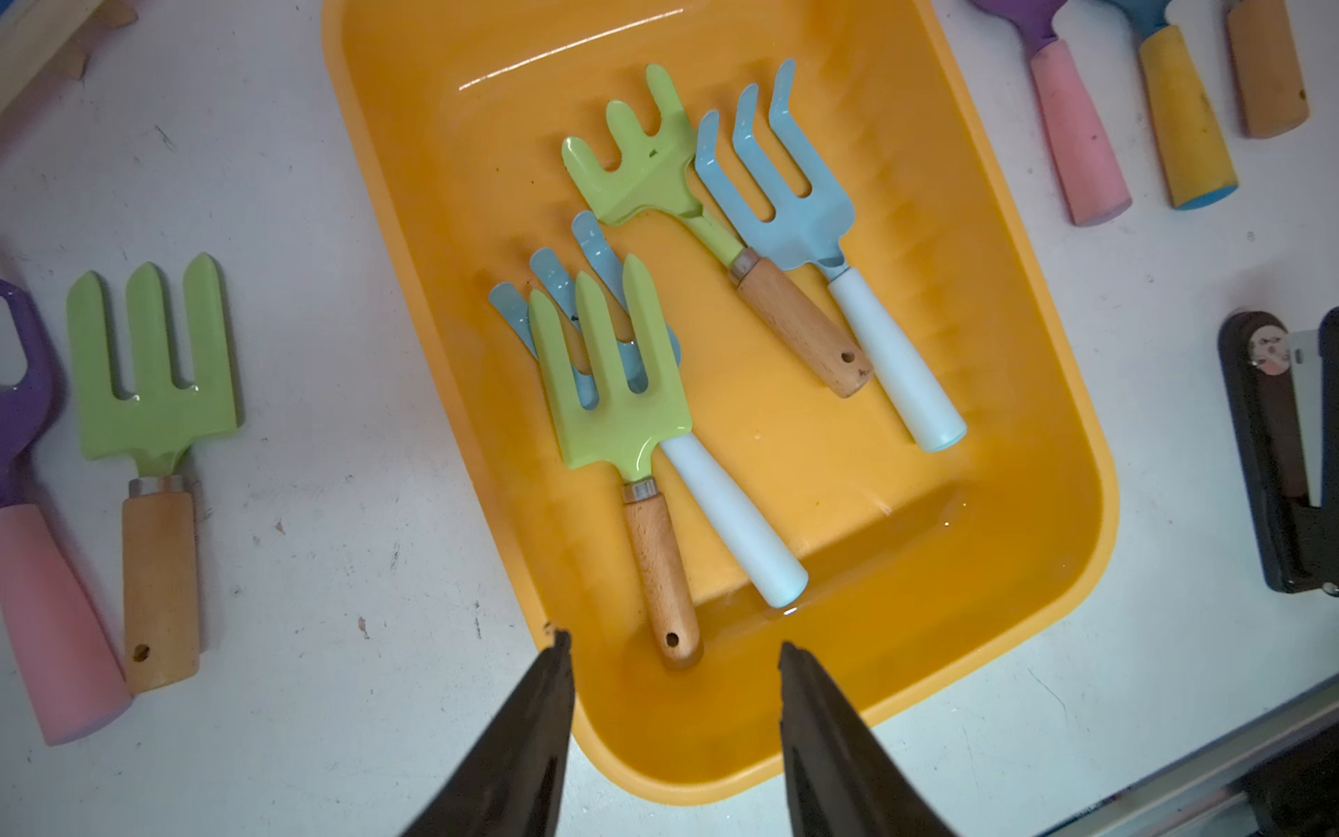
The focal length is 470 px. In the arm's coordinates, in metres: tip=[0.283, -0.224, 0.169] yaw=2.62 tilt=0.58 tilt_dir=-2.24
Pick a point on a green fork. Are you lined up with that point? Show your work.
Green fork: pixel (146, 425)
Going straight down, the gripper lands at: (644, 554)
Offset right in the picture ≈ -0.242 m
Offset up in the picture ≈ 0.060 m
Picture right, in the arm's axes = (cos(yaw), sin(yaw)) = (cos(2.62), sin(2.62)) = (-0.867, 0.498)
Picture up, in the arm's axes = (-sin(yaw), cos(yaw)) = (-0.498, -0.867)
Move = offset right * picture right + offset up * picture up = -0.242 * (-0.867, 0.498) + 0.060 * (-0.498, -0.867) = (0.180, -0.173) m
Goal = tip + move = (0.283, -0.224) + (0.180, -0.173) = (0.463, -0.397) m
Length of the move = sqrt(0.180^2 + (-0.173)^2) = 0.250 m
Lined up (within 0.02 m)? 0.250 >= 0.02, so no
